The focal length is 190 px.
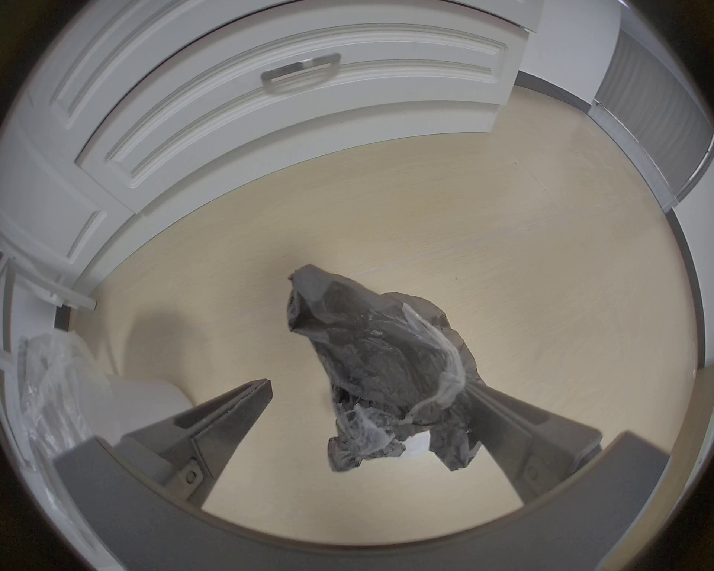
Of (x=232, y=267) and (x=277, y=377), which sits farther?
(x=232, y=267)

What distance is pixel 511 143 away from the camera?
31.8cm

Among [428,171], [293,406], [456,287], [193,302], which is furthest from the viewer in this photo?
[428,171]

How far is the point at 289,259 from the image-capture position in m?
0.250

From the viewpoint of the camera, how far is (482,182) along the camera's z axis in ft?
0.899

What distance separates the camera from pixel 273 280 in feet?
0.796

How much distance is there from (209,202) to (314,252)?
0.914ft

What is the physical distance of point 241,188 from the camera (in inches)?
12.31

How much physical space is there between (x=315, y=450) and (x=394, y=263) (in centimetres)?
24.0

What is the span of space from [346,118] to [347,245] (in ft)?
0.739

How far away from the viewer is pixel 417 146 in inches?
12.23

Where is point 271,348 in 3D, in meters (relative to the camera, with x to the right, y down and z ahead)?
(-0.103, 0.075, 0.214)

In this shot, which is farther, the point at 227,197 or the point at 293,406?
the point at 227,197

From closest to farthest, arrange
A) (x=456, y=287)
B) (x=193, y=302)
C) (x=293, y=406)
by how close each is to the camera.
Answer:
(x=293, y=406) → (x=456, y=287) → (x=193, y=302)

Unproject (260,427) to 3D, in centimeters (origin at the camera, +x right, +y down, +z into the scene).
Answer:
(-11.6, 16.9, 18.4)

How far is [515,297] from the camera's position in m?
0.209

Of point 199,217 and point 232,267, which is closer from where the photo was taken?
point 232,267

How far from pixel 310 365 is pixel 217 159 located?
0.361 m

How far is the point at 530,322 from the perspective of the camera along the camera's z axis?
0.196 m

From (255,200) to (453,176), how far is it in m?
0.345

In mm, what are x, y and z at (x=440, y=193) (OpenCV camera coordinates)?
(130, -144, 269)

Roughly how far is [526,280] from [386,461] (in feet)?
0.947

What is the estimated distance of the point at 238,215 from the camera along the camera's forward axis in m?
0.289
